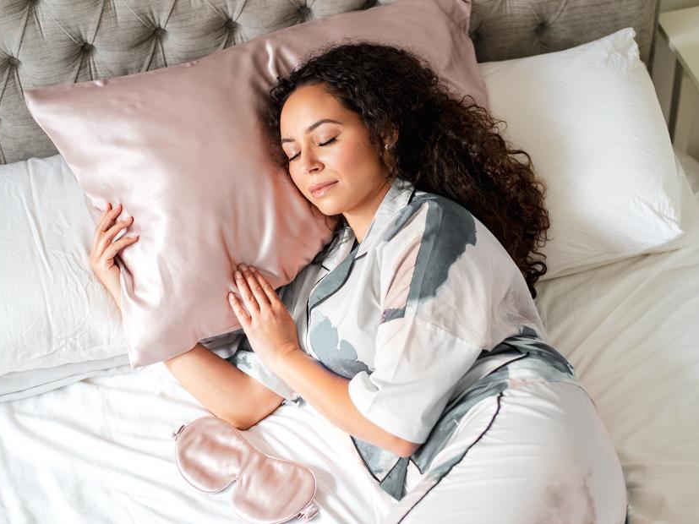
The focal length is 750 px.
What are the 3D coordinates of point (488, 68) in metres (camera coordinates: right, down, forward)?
(0.33, -0.45, 1.76)

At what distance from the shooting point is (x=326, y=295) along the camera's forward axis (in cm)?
140

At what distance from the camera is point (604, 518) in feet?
3.64

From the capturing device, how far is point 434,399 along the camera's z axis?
1163 mm

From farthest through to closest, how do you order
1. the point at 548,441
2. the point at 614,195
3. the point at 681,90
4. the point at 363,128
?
1. the point at 681,90
2. the point at 614,195
3. the point at 363,128
4. the point at 548,441

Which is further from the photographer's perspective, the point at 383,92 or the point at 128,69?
the point at 128,69

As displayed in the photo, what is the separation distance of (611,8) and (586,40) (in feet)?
0.32

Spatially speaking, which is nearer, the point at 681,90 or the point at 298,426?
the point at 298,426

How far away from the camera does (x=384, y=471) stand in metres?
1.31

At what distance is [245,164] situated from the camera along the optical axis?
1.38 meters

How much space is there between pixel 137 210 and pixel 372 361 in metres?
0.51

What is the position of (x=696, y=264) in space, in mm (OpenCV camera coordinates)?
(776, 7, 1662)

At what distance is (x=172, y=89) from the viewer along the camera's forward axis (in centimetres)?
140

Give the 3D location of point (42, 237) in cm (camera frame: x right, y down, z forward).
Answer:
(-60, -5, 148)

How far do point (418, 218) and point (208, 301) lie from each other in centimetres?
42

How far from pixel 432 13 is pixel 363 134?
457 mm

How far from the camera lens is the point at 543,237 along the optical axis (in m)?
1.58

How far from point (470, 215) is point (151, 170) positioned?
572 millimetres

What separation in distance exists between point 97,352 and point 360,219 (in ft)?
1.92

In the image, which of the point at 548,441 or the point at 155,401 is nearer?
the point at 548,441

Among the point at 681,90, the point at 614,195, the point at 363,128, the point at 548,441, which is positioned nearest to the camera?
the point at 548,441

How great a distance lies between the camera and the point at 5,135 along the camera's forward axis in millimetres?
1664

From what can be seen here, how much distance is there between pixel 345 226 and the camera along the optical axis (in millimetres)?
1505
